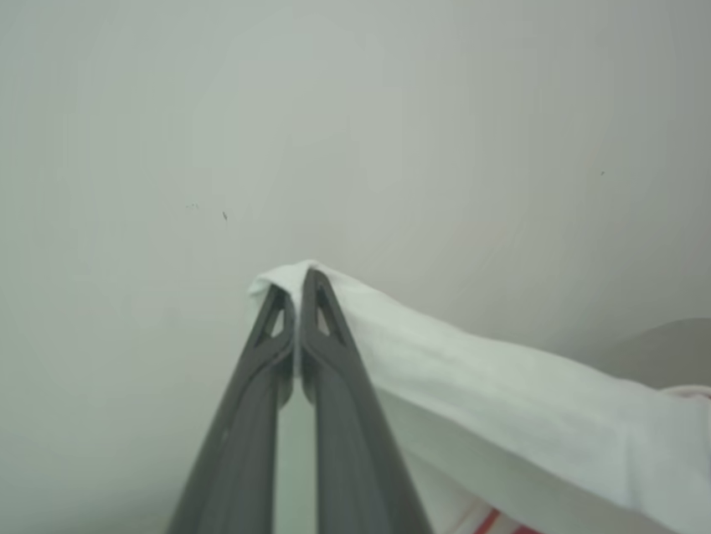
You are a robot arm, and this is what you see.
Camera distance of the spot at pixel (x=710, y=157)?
78.5cm

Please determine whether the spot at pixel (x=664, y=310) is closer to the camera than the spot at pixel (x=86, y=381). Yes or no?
no

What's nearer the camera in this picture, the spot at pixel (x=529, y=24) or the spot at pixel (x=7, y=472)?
the spot at pixel (x=7, y=472)

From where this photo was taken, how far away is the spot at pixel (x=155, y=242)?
42.8cm

